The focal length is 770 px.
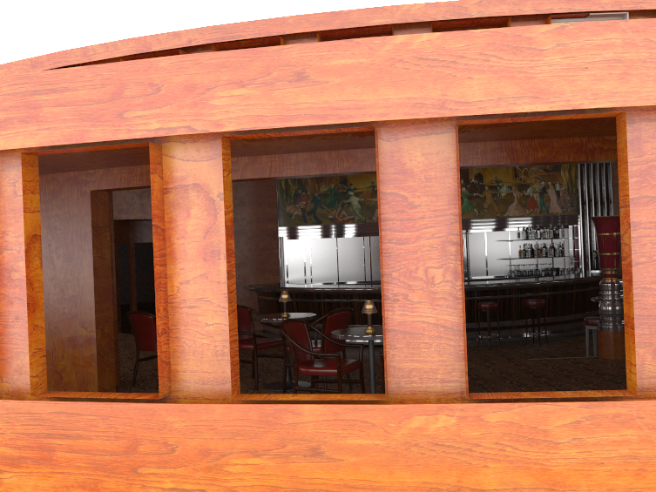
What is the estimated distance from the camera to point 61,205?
25.1 feet

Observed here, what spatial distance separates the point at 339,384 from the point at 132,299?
10.9 metres

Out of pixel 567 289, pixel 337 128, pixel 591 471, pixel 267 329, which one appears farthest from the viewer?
pixel 267 329

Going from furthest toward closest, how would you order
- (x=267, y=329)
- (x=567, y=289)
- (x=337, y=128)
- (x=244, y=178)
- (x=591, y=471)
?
1. (x=267, y=329)
2. (x=567, y=289)
3. (x=244, y=178)
4. (x=337, y=128)
5. (x=591, y=471)

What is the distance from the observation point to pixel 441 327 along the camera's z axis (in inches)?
165

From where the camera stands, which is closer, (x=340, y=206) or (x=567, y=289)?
(x=567, y=289)

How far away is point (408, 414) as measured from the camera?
3.99 m

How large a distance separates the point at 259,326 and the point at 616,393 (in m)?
12.2

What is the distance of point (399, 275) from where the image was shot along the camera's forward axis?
4.21 m

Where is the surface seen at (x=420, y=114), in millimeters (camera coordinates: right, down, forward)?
(473, -674, 3971)

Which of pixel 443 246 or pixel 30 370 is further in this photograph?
pixel 30 370

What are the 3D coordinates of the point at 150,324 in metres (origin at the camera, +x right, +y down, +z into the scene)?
(-1.85, 0.81, 7.98)

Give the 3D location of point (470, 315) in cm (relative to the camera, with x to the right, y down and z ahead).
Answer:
(242, 119, 1325)

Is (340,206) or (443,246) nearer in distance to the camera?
(443,246)

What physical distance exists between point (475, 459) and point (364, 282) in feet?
40.0

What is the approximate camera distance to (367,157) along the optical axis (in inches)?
264

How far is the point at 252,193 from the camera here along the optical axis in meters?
15.8

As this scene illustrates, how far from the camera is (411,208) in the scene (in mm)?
4194

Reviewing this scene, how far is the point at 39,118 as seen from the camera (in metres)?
4.39

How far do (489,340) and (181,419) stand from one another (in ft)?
29.9

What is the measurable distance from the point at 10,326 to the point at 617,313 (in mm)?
6680

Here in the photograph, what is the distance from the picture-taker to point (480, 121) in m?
4.06

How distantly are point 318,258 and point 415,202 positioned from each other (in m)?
12.1
